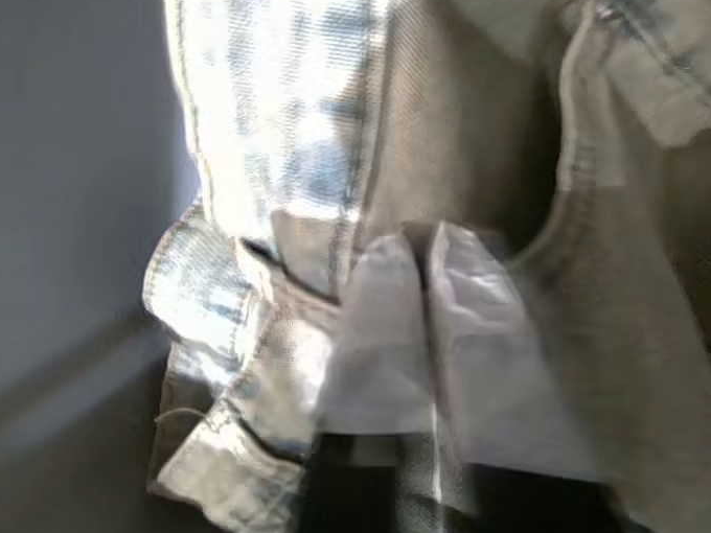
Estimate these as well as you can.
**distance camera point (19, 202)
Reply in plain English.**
About 202 mm from the camera.

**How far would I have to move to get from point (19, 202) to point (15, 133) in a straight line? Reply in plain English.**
~20 mm

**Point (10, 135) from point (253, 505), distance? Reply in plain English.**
149 mm

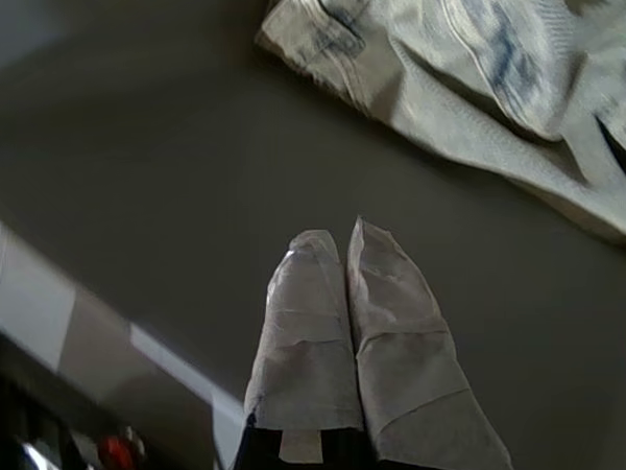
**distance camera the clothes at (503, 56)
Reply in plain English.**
About 371 mm from the camera.

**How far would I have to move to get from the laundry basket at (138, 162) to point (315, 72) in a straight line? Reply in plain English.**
~176 mm

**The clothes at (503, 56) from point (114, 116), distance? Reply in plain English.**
219 mm

